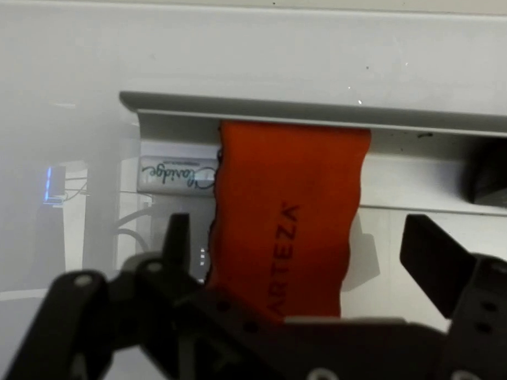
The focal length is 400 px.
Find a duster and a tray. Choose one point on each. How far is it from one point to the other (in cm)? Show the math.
Duster: pixel (288, 171), depth ≈ 15.4 cm
Tray: pixel (248, 106), depth ≈ 14.7 cm
Offset across the image ≈ 2.8 cm
Depth offset = 15.4 - 14.7 = 0.7 cm
Distance = √(offset across the image² + depth offset²) = √(2.8² + 0.7²) = 2.9 cm
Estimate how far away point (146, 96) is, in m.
0.148
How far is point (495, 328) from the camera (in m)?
0.085
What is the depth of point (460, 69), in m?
0.210
